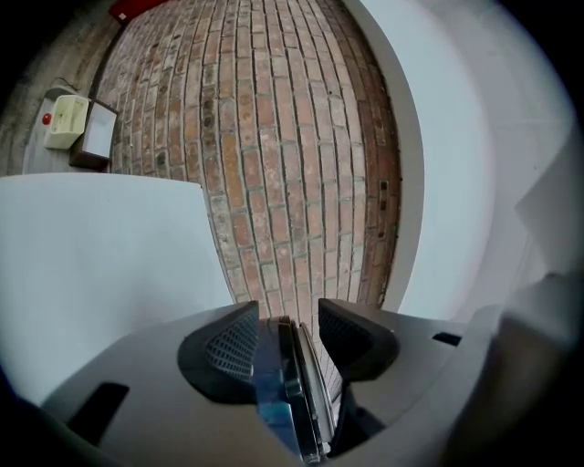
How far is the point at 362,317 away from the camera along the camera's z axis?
0.057m

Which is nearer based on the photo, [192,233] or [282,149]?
[192,233]

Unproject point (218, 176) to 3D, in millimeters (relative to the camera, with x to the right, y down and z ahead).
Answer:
(-200, -163, 358)

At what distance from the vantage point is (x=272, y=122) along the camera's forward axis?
1.121ft

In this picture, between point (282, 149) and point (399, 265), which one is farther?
point (399, 265)

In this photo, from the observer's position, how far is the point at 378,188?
0.445 m

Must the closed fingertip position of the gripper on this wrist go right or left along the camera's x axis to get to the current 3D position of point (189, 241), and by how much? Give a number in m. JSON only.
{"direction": "left", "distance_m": 0.233}

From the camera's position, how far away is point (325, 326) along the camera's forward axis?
3.29 inches

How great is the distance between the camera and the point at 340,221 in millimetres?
455

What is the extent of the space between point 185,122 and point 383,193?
0.717m

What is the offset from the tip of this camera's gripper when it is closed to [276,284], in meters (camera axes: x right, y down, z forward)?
(-0.052, 0.131, 0.368)

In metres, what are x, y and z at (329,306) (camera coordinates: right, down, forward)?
(0.026, 0.046, 0.078)

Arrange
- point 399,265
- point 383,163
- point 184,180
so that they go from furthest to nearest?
1. point 399,265
2. point 383,163
3. point 184,180

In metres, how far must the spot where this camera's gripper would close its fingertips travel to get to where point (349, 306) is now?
0.047

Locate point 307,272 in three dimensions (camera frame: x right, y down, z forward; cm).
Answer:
(7.2, 14.3, 48.7)

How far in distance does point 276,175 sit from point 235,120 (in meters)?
0.209

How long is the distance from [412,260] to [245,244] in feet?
1.939

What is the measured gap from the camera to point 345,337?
61 mm

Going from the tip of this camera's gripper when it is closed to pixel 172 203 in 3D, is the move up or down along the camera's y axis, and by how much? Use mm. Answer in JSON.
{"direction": "up", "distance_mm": 110}

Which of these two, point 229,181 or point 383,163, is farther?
point 383,163

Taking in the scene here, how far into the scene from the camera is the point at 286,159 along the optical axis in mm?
377

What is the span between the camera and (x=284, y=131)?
35.4 centimetres

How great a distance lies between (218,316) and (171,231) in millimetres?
240

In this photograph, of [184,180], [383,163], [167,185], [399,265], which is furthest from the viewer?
[399,265]

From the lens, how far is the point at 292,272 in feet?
1.561

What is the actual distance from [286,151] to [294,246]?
296 mm

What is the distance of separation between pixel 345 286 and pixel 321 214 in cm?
33.2
